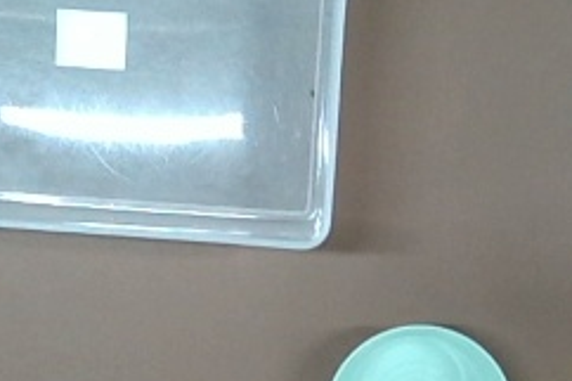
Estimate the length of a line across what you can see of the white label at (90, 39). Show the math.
True span: about 4.4 cm
Opposite edges: (58, 38), (127, 42)
Apparent span = sqrt((127 - 58)^2 + (42 - 38)^2) = 69 px
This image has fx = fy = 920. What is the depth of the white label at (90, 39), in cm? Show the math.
Depth = focal length * true span / apparent span = 920 * 4.4 / 69 = 58.7 cm
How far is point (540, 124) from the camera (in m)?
0.592
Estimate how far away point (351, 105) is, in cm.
59.0
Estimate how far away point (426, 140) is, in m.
0.593
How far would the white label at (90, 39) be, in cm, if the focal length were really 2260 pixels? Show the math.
Depth = focal length * true span / apparent span = 2260 * 4.4 / 69 = 144.1 cm
